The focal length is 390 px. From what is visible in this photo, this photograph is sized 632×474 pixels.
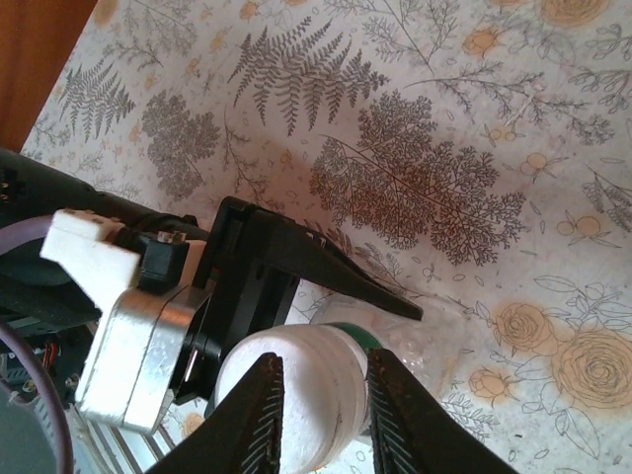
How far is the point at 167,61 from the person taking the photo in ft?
1.33

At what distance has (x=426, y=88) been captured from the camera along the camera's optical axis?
0.27 meters

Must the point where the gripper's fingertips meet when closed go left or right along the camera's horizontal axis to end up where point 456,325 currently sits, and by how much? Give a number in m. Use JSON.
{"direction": "right", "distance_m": 0.084}

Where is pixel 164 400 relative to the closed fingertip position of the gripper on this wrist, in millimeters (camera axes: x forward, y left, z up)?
(19, 48, -16)

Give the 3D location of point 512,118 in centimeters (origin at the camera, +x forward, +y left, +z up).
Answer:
(24.0, -12.2, 7.7)

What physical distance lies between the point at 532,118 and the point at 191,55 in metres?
0.32

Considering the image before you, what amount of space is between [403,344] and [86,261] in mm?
188

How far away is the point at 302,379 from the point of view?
0.10m

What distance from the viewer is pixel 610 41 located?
22.1 centimetres

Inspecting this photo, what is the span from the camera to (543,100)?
0.766 ft

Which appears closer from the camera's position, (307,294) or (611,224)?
(611,224)

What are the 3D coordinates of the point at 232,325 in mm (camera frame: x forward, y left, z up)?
(175, 39, -38)

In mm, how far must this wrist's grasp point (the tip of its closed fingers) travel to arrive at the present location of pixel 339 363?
10

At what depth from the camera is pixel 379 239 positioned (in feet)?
0.88

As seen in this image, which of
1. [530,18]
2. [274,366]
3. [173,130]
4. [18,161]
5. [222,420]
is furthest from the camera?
[173,130]

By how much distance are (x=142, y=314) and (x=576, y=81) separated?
10.33 inches

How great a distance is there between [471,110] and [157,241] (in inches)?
8.62

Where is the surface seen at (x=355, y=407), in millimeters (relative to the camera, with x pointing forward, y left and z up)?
(102, -10, -45)

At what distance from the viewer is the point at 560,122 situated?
227 mm

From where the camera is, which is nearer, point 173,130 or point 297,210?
point 297,210

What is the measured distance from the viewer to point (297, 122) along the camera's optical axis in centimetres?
31.6

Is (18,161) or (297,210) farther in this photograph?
(297,210)

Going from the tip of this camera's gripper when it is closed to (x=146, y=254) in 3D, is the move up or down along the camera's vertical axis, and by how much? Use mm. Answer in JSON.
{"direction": "up", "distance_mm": 28}

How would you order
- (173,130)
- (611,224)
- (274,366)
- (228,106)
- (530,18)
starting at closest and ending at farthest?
(274,366) < (611,224) < (530,18) < (228,106) < (173,130)

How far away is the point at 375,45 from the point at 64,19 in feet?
1.60

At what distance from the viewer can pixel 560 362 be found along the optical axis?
0.21m

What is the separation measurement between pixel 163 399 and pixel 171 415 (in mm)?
258
